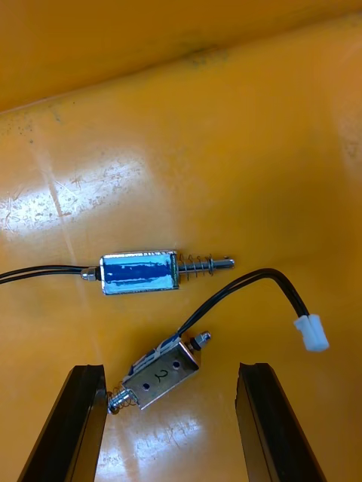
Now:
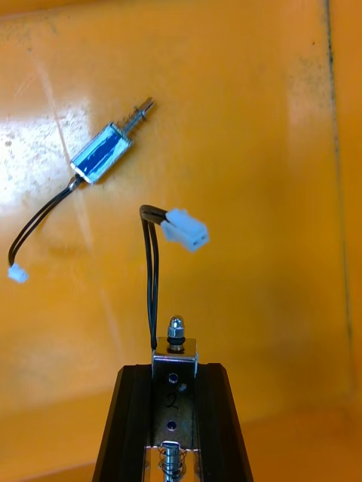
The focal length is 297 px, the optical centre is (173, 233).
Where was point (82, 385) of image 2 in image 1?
out of view
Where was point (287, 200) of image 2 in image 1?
out of view
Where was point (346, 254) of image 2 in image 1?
out of view
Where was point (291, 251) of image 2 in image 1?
out of view
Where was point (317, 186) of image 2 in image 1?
out of view
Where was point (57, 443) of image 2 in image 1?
out of view
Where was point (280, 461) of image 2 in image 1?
out of view
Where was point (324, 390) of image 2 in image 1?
out of view
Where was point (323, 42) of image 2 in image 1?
out of view
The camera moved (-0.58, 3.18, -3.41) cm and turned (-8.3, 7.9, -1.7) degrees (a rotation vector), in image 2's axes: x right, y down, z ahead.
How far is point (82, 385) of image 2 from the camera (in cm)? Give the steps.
Same point in image 1: out of view, so can't triangulate
Depth by eye ~ 18.7 cm
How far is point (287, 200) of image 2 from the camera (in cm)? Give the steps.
Same point in image 1: out of view, so can't triangulate
Depth by eye ~ 17.5 cm
